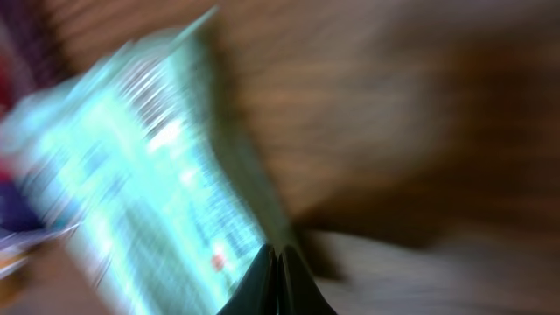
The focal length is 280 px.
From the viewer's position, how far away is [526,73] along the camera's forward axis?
0.219ft

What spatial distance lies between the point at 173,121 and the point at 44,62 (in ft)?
0.31

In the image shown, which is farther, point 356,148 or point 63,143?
point 63,143

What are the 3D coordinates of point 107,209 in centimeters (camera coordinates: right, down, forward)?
(-9.4, 3.0, 15.6)

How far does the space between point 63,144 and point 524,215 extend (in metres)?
0.20

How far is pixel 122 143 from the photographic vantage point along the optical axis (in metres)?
0.14

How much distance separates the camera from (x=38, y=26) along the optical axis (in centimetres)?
14.6

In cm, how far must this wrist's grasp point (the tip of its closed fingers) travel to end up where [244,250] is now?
2.8

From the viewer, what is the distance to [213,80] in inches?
4.22

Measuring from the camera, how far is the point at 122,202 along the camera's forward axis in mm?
149

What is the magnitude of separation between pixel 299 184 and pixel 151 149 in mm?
73

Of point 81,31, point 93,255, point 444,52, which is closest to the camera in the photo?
point 444,52

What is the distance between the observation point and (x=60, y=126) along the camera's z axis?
152 mm

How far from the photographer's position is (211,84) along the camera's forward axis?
4.26 inches

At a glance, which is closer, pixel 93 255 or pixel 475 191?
pixel 475 191

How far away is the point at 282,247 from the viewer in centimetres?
11.4

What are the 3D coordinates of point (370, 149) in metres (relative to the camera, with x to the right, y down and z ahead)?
(0.029, -0.002, 0.088)

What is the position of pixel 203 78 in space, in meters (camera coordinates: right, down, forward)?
(-0.028, -0.030, 0.109)

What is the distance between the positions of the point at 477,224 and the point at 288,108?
0.07 metres

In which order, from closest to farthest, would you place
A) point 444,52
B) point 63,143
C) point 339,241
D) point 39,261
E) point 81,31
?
point 444,52
point 339,241
point 81,31
point 63,143
point 39,261

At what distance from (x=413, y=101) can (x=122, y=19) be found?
0.12 m

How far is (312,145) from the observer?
97 mm

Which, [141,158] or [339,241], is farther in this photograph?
[141,158]

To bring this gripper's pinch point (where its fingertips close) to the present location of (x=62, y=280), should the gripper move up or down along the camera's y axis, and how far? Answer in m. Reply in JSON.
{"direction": "down", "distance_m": 0.067}

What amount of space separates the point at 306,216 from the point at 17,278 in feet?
1.08

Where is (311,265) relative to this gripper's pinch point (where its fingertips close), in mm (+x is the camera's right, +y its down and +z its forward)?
(13, 8, 17)

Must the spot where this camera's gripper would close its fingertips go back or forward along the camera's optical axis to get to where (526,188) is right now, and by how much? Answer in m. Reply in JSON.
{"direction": "back", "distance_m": 0.022}
